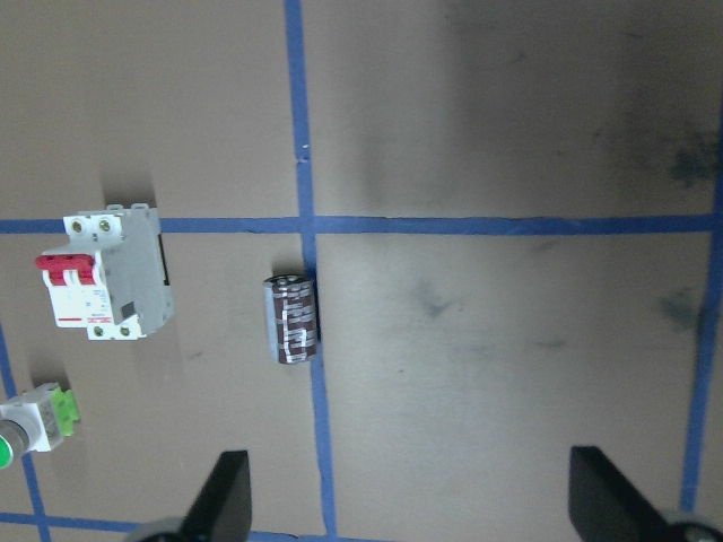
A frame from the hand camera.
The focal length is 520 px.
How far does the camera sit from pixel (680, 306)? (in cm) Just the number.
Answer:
31.1
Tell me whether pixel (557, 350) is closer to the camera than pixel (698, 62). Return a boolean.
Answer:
False
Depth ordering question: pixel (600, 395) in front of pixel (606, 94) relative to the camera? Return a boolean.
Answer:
False
